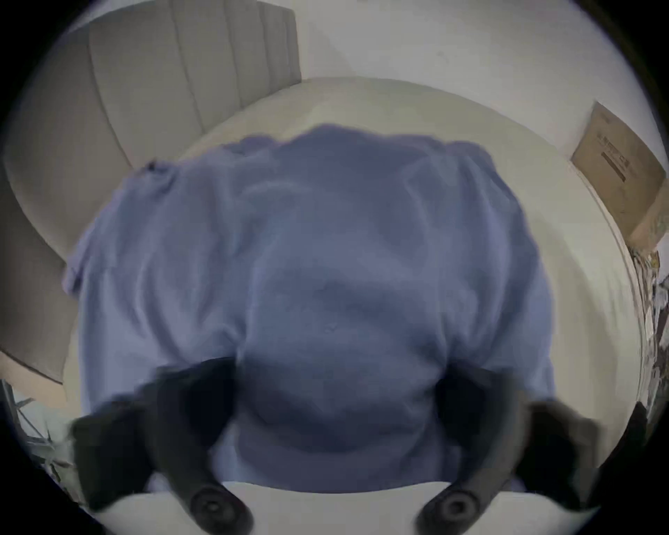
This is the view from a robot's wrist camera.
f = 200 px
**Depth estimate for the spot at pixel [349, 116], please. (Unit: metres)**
0.205 m

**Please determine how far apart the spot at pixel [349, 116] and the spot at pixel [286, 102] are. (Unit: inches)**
6.1 in

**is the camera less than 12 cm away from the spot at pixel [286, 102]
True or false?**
false

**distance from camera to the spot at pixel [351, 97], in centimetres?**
26.7 cm

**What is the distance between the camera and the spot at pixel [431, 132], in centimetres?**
18.7 cm

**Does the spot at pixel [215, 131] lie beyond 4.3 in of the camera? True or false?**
true

